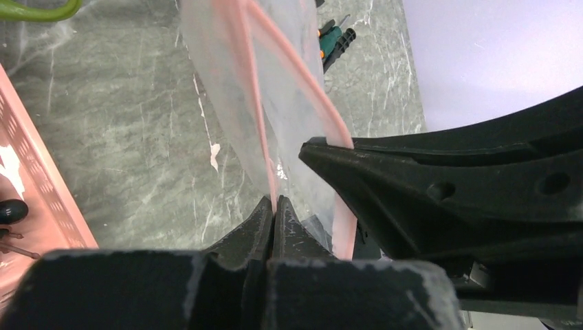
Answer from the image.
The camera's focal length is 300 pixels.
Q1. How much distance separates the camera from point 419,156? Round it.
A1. Along the camera's viewing axis, point 419,156 is 13 centimeters out.

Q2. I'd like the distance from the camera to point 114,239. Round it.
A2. The depth of point 114,239 is 27 centimeters.

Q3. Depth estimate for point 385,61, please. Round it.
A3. The picture puts point 385,61 at a depth of 64 centimeters.

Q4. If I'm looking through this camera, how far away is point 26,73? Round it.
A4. From where the picture was taken, point 26,73 is about 24 centimeters away.

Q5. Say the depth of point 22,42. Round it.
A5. Point 22,42 sits 24 centimeters from the camera.

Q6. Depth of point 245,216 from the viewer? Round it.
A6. In camera coordinates, point 245,216 has a depth of 37 centimeters.

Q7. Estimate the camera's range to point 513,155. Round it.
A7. The estimated depth of point 513,155 from the camera is 10 centimeters.

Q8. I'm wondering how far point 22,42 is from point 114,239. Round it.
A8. The actual distance between point 114,239 and point 22,42 is close to 18 centimeters.

